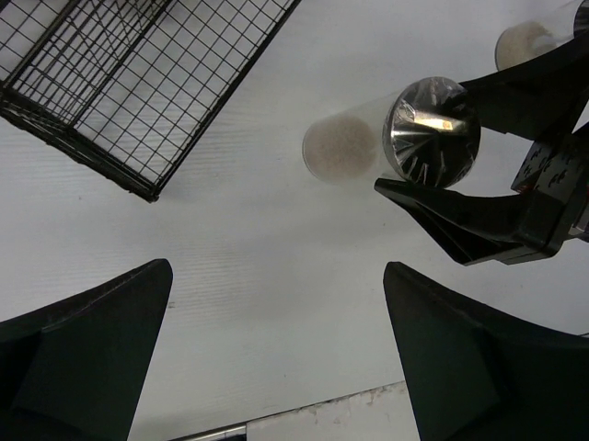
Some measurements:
point (x=473, y=150) camera depth:
21.7 cm
depth to point (x=349, y=258):
38.1 cm
point (x=507, y=177) depth (from camera):
43.7 cm
point (x=232, y=271) or point (x=334, y=378) in front:
point (x=232, y=271)
point (x=204, y=415) compared to point (x=61, y=228), nearer:
point (x=61, y=228)
